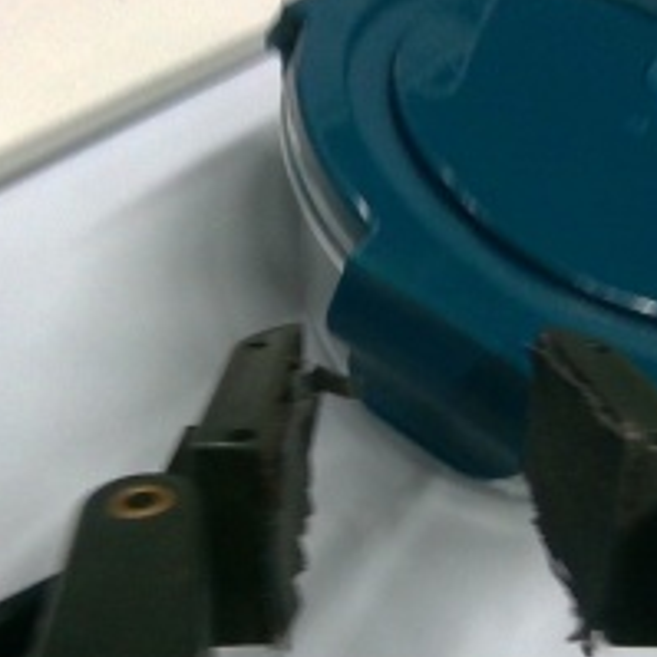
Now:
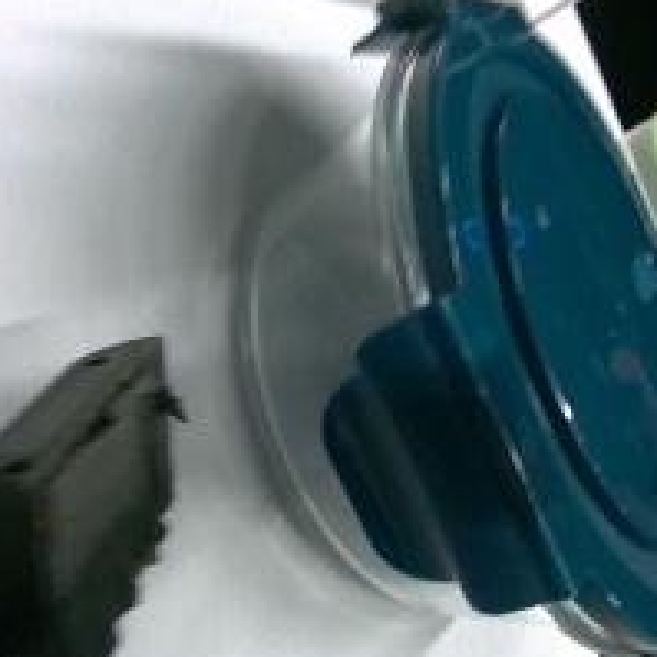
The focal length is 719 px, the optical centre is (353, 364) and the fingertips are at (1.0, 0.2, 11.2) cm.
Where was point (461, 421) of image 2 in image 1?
[421, 339]
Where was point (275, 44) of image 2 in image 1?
[259, 113]
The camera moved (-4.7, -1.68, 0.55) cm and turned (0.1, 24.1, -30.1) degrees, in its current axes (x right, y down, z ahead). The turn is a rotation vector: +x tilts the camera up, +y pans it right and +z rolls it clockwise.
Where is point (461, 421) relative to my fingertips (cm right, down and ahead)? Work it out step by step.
In image 1: (421, 339)
Lens distortion: small
Without the rotation = (421, 339) rotated by (-0.1, -24.1, 30.1) degrees = (128, 297)
Disparity in x = 128 - 461 = -333 px
Pixels from centre = 128 - 353 = -225 px
Depth = (focal length * move right - pixels from centre * move ahead) / disparity = (719 * (-4.7) - (-225) * 0.55) / (-333) = (-3379.3 - (-123.75)) / (-333) = -3255.55 / (-333) = 9.8 cm
Right of the camera = (x - centre x) * depth / focal length = (461 - 353) * 9.8 / 719 = 1.5 cm
Down from the camera = (y - centre y) * depth / focal length = (421 - 364) * 9.8 / 719 = 0.8 cm
From the fingertips = (right, down, depth) - fingertips = (1.5, 0.8, 9.8) - (1.0, 0.2, 11.2) = (0.5, 0.6, -1.4) cm
Between the fingers? yes
